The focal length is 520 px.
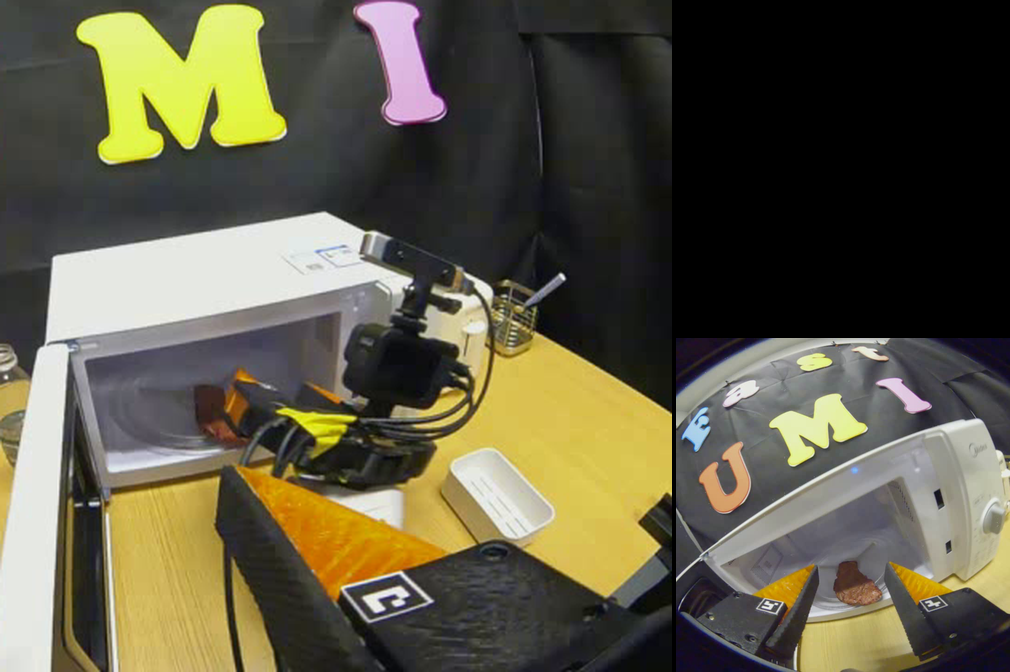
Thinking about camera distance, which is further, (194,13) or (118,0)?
(194,13)

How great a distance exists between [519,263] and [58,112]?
1.11 meters

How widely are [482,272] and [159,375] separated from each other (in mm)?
838

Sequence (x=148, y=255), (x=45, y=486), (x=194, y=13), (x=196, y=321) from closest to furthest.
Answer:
(x=45, y=486) < (x=196, y=321) < (x=148, y=255) < (x=194, y=13)

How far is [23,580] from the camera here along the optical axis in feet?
0.59

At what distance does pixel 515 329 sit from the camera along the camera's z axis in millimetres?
791

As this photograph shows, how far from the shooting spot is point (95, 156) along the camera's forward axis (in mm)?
677

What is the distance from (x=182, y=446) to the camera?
0.56 meters

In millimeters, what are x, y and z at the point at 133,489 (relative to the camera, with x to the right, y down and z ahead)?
(-210, 202, 525)

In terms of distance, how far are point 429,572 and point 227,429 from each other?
19.84 inches

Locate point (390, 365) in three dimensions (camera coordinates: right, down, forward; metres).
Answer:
(0.043, 0.026, 0.398)

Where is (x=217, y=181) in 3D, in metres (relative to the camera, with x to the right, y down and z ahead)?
(-0.191, -0.294, 0.807)

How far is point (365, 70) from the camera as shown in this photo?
87.0 cm

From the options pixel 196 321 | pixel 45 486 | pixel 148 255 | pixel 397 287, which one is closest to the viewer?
pixel 45 486

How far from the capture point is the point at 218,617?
0.39 meters

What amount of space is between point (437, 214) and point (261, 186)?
0.41 m

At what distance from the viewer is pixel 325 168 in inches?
35.46

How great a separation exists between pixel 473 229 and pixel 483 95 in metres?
0.34

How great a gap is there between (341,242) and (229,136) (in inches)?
13.64

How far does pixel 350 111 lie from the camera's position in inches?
34.89

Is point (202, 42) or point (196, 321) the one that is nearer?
point (196, 321)

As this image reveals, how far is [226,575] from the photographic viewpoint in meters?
0.43

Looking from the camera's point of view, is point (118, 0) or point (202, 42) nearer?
point (118, 0)
